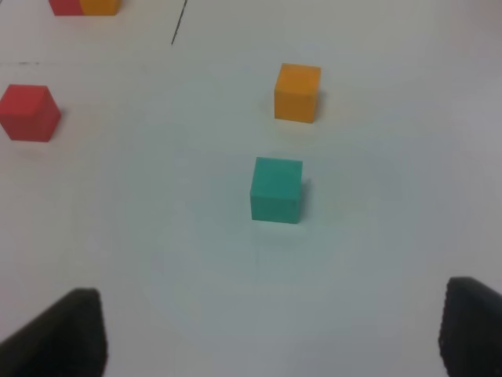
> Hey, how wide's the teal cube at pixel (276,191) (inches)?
Around 1.7 in across.
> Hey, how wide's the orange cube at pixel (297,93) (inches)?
Around 1.7 in across.
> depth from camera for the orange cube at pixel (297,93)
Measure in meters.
Around 0.455 m.
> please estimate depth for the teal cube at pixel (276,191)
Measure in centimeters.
Close to 38.7 cm.
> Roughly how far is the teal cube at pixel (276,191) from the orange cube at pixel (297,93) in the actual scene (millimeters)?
Best guess: 119 mm.
